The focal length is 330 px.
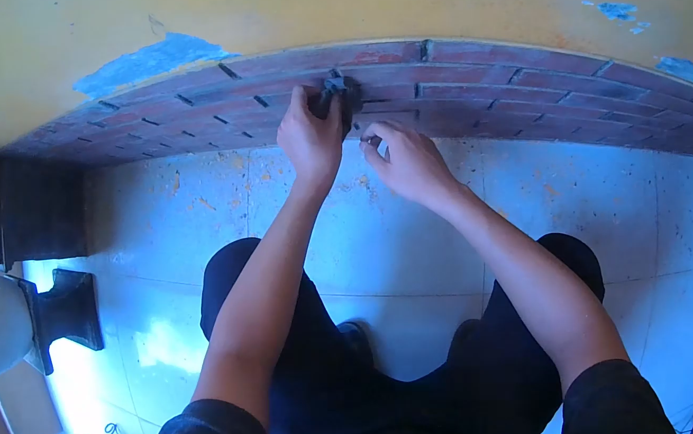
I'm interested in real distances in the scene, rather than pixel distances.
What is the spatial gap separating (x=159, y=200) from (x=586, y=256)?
1052mm

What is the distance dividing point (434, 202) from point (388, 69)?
0.190m

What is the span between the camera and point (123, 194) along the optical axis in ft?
2.939

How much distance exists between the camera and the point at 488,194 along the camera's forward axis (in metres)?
0.731

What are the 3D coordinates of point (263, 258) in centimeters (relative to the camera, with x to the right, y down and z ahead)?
(-9.8, 4.9, 37.7)

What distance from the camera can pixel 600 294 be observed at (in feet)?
1.224

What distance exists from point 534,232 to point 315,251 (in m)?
0.550

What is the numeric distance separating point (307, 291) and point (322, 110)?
0.901ft

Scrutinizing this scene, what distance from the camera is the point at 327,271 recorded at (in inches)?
31.54

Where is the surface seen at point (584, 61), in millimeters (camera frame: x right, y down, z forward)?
(303, -198, 298)

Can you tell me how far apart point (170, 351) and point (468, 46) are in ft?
3.652

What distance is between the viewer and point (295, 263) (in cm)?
39.6

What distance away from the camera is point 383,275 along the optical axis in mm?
756

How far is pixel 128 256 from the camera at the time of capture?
0.900 metres

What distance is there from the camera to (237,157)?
0.844 metres

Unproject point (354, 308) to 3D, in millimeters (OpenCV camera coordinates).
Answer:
(20, 226, 782)

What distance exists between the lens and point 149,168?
2.912 feet
